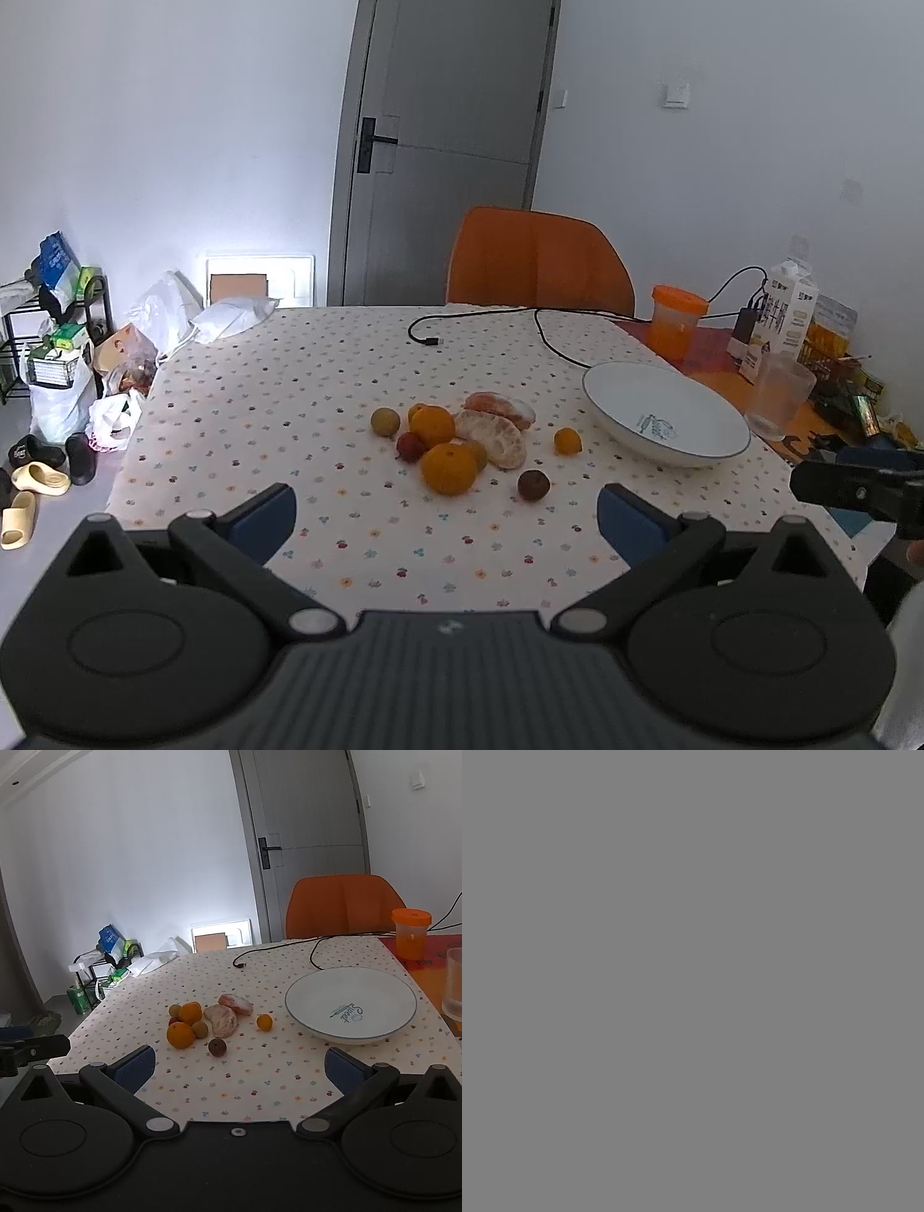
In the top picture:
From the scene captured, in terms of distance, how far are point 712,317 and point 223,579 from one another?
126.2 cm

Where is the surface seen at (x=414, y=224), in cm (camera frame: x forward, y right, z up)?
(185.0, -20.0, 63.3)

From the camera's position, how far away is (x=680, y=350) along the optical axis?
712 millimetres

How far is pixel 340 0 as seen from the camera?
130.8cm

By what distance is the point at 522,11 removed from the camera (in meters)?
1.535

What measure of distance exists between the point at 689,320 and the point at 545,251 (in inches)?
17.53

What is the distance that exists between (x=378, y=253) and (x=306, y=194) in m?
0.397

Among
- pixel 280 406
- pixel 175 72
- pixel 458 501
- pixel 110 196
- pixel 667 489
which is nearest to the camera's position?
pixel 458 501

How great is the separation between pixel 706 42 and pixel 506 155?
1.050m

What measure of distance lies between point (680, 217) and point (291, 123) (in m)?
1.435

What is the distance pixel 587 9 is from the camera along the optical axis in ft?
4.556

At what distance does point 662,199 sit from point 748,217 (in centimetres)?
33.8

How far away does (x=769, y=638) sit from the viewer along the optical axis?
0.154 feet

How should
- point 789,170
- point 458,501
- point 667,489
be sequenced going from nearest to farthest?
point 458,501, point 667,489, point 789,170

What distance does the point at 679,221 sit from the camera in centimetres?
119.8

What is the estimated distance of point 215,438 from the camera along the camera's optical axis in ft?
1.186

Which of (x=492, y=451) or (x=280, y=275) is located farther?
(x=280, y=275)

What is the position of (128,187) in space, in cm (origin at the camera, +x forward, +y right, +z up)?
(134.4, -131.2, 75.1)

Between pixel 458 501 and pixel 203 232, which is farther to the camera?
pixel 203 232

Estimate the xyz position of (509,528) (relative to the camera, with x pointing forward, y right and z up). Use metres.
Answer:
(0.327, 0.036, -0.114)

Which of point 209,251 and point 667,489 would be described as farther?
point 209,251

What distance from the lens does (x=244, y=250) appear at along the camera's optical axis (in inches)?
65.15

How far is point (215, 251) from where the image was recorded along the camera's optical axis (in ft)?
5.294
